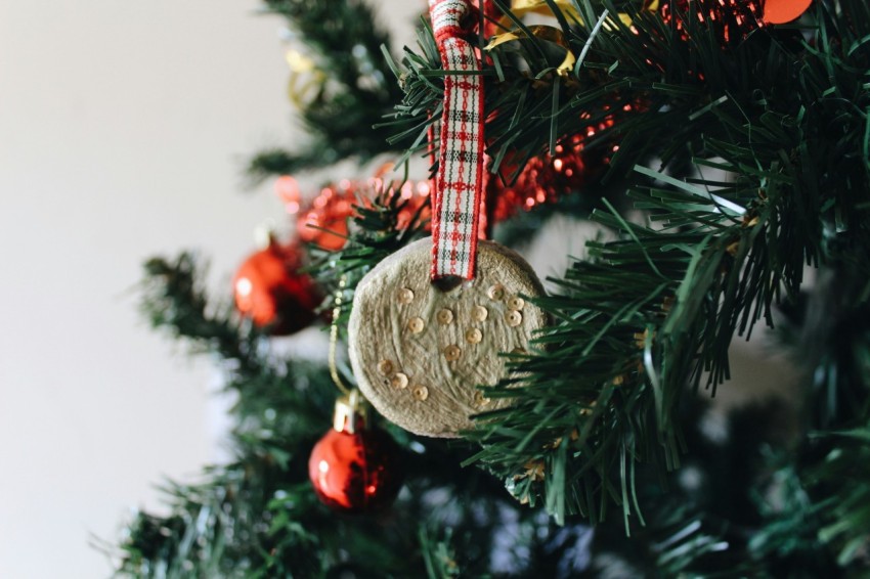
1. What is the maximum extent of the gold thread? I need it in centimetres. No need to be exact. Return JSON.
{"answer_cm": 4}
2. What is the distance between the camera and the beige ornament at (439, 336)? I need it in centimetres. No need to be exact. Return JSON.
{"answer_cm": 37}
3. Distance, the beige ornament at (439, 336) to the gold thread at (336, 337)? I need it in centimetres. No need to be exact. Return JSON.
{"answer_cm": 8}
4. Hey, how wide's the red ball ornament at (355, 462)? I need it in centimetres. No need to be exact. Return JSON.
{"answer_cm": 4}
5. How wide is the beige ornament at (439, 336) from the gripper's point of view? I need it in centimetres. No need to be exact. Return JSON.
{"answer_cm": 7}
